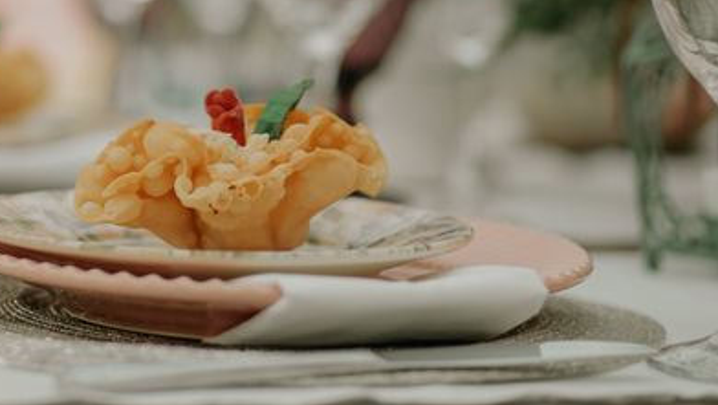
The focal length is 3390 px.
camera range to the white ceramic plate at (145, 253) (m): 1.41
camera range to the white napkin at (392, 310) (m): 1.39
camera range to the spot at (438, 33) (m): 2.04
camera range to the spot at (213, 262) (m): 1.40
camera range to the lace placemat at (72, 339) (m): 1.41
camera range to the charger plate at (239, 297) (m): 1.38
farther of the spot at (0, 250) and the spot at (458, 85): spot at (458, 85)
